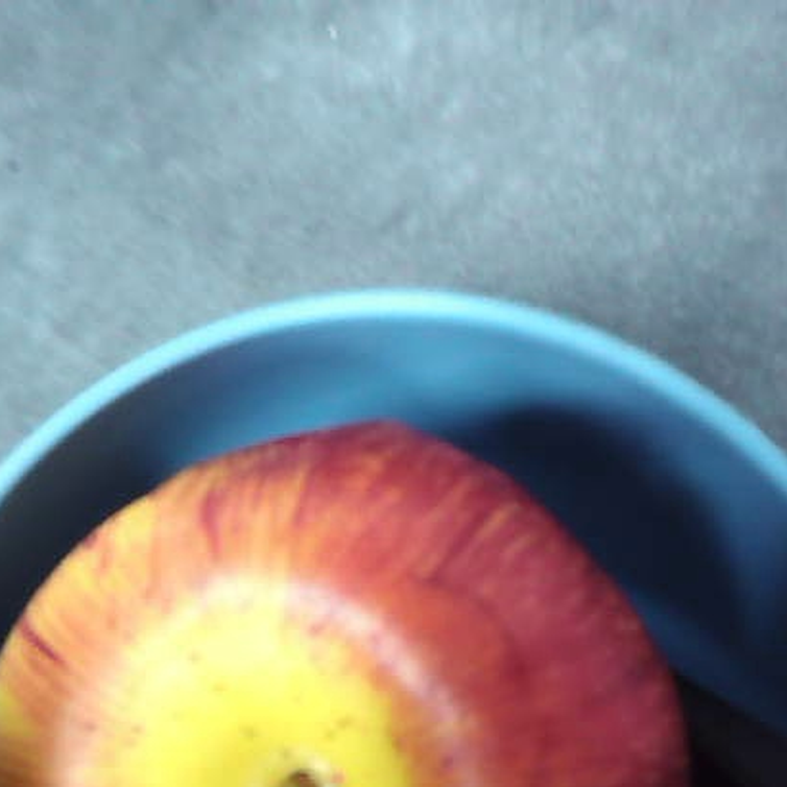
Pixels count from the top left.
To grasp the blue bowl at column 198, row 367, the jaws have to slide left.
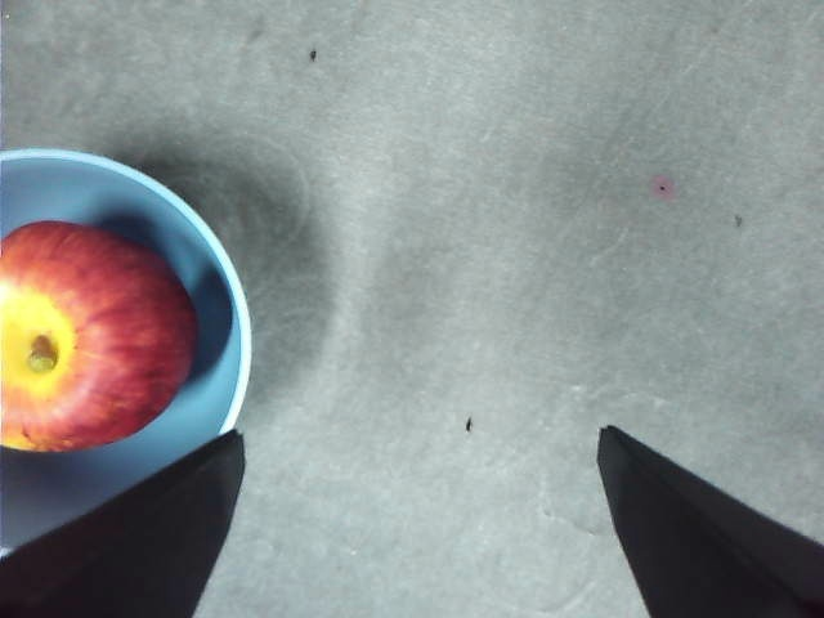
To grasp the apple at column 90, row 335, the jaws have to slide left.
